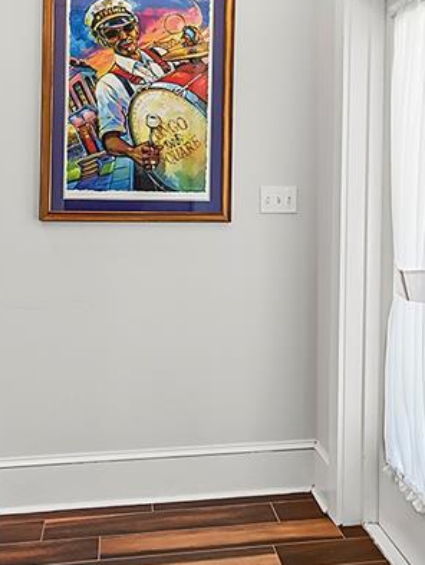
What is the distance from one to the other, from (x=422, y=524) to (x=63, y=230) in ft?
5.34

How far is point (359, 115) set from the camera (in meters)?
2.62

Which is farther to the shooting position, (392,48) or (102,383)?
(102,383)

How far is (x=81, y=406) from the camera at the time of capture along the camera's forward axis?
9.67 feet

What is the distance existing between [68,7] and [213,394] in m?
1.63

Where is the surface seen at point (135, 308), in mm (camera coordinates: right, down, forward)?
(-305, 97, 2940)

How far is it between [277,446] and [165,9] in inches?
71.9

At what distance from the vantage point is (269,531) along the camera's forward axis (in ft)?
9.16

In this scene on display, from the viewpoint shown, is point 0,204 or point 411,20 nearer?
point 411,20

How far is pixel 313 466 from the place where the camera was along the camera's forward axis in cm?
313

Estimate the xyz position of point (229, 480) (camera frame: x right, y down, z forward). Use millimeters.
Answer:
(68, 791, 3084)

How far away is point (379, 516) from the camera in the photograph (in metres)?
2.79

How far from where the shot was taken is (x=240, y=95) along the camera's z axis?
2888 millimetres

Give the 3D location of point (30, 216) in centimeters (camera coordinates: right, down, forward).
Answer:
(-70, -26, 281)

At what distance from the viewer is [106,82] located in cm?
276

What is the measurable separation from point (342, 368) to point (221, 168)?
35.5 inches

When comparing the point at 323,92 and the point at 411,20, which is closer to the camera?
the point at 411,20

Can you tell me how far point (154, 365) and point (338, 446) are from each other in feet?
2.53

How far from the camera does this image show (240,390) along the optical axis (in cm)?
306

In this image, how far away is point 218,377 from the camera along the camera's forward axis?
3036 millimetres

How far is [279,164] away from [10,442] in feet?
4.96
